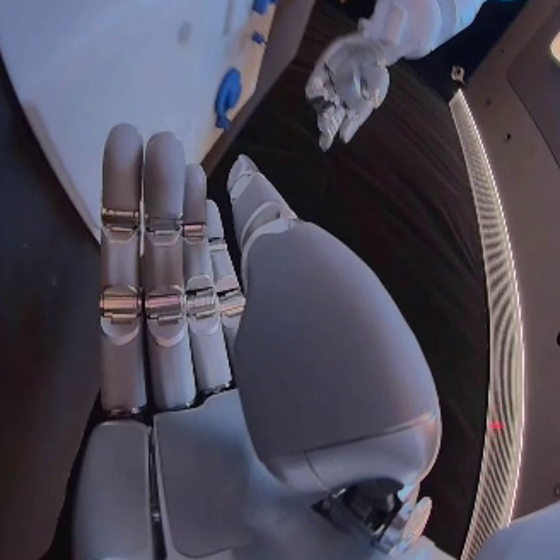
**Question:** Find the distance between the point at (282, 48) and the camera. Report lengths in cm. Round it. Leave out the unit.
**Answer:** 45

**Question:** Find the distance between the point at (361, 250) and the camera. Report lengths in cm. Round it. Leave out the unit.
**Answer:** 93

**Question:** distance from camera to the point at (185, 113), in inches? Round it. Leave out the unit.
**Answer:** 8

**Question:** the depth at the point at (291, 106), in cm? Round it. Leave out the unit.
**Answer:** 100

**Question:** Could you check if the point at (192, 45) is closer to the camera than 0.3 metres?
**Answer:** yes

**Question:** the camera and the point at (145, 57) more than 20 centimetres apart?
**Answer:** no

